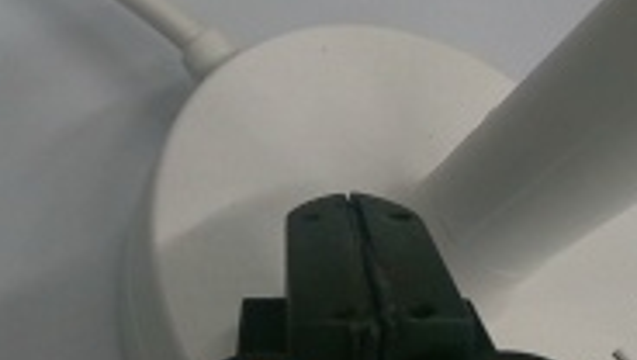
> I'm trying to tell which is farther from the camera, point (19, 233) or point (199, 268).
point (19, 233)
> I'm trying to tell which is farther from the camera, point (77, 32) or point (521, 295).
point (77, 32)
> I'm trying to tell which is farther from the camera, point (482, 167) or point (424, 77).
point (424, 77)
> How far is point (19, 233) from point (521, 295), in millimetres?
90 mm
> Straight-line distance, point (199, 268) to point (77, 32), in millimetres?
75 mm
